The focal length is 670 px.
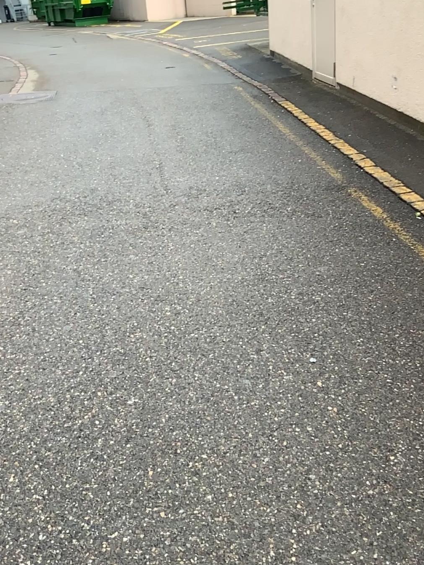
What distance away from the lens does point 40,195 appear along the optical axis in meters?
4.90

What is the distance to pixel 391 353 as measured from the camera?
9.53ft

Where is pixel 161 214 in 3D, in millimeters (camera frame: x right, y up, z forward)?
(-346, 460, 4529)

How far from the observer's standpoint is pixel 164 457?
2358 mm

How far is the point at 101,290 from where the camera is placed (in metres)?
3.56

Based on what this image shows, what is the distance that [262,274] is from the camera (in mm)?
3656

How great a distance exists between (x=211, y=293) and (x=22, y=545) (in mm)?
1710

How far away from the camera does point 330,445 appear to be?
2384 mm

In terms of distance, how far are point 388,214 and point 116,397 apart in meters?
2.45

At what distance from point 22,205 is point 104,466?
287 cm

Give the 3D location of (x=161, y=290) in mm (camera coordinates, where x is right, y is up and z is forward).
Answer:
(-268, -41, 3531)

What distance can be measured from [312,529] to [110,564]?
60cm

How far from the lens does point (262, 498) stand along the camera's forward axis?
2163mm

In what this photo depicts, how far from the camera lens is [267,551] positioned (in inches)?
77.6

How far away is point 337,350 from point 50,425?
1.25 meters

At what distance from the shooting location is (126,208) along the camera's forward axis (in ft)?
15.3

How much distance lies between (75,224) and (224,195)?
42.7 inches

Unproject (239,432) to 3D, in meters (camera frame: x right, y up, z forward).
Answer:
(0.10, -0.54, 2.47)
